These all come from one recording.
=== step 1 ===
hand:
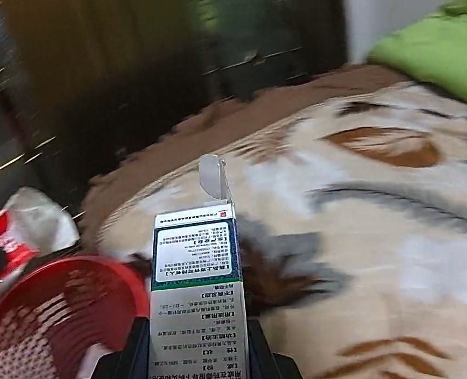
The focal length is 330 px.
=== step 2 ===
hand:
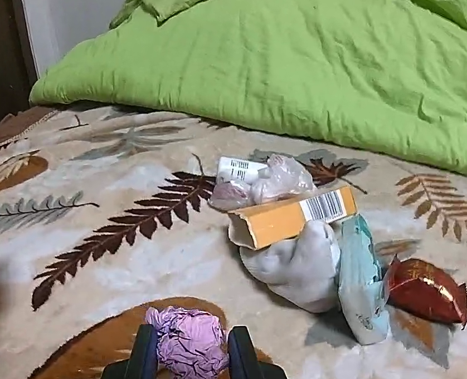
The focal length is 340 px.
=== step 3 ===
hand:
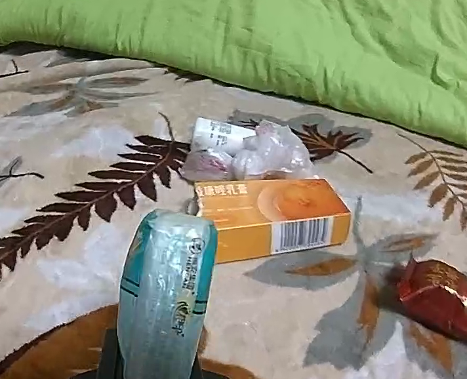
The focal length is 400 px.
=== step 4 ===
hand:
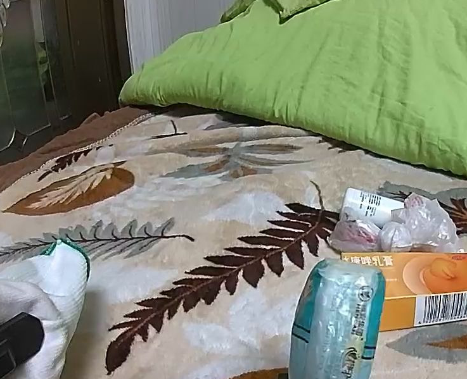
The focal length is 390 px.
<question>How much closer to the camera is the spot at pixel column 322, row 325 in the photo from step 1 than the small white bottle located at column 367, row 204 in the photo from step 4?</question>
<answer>70 mm</answer>
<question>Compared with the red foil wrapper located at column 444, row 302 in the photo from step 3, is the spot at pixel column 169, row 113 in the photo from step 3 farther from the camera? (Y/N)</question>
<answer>Y</answer>
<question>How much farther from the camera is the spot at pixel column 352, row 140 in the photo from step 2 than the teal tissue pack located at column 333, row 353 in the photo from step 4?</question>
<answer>378 mm</answer>
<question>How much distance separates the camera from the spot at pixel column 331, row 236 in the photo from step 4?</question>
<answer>290 mm</answer>
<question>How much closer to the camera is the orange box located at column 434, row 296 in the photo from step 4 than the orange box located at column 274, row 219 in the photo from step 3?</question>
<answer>42 mm</answer>
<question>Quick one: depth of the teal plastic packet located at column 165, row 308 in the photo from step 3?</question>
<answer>84 mm</answer>
